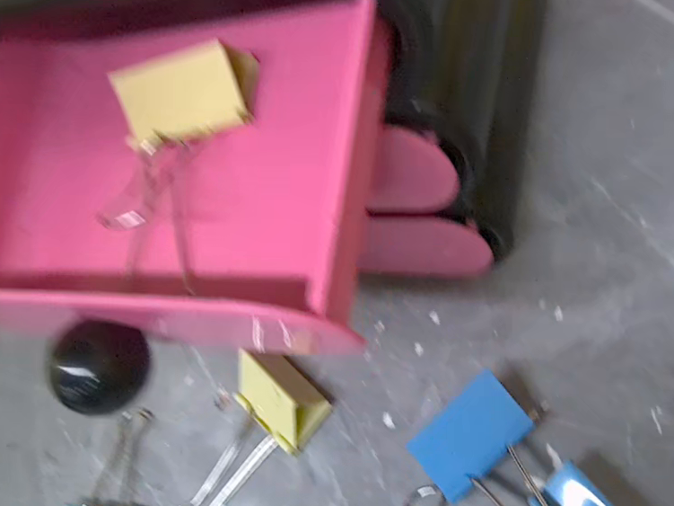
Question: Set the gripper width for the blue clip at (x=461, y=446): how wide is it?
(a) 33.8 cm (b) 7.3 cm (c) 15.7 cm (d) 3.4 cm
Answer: (d)

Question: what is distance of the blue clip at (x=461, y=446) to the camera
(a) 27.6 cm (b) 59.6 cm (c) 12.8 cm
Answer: (a)

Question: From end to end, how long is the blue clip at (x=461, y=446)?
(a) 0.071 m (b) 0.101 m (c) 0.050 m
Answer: (c)

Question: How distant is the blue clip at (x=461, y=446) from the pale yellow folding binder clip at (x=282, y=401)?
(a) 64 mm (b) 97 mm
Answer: (b)

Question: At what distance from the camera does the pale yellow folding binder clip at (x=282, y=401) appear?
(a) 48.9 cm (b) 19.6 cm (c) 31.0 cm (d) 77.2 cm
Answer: (c)

